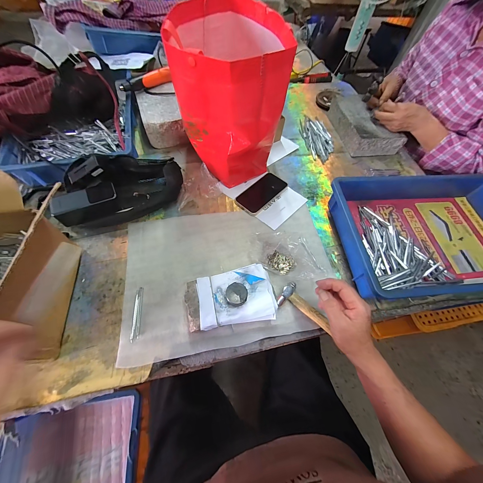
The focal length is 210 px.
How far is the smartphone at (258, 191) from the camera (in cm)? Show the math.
Opposite edges: (242, 209), (281, 179)
Physical size across the view ≈ 13.3 cm
Size in the image = √((281 - 242)² + (209 - 179)²) = 49 px
Depth = focal length × physical size / size in the image = 210 × 13.3 / 49 = 57.0 cm
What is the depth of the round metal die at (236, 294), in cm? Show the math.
Opposite edges: (236, 282), (236, 307)
Physical size across the view ≈ 4.5 cm
Size in the image = 307 - 282 = 25 px
Depth = focal length × physical size / size in the image = 210 × 4.5 / 25 = 37.8 cm
